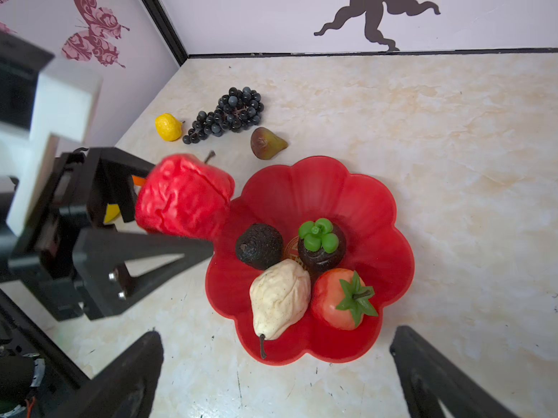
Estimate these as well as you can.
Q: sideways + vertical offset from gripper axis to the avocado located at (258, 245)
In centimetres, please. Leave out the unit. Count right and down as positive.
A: -2.5, 8.3
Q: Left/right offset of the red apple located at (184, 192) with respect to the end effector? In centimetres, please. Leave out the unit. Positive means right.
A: -6.7
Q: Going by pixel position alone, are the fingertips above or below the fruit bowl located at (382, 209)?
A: below
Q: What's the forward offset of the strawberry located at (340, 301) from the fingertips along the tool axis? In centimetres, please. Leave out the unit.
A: 11.5
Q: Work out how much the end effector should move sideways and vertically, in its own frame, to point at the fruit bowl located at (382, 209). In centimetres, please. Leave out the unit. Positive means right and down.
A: 12.9, 5.0
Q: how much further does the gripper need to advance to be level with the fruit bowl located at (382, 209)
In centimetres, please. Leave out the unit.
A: 20.9
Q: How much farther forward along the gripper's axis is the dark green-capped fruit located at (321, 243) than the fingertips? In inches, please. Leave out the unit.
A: 7.0
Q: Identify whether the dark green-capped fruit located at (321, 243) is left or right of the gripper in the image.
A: right
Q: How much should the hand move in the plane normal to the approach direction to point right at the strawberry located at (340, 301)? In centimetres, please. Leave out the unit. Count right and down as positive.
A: 6.2, 10.1
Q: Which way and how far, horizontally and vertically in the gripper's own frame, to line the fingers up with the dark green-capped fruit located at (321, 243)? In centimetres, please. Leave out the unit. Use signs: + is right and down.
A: 4.9, 7.7
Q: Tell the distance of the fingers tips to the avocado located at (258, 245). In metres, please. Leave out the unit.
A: 0.199
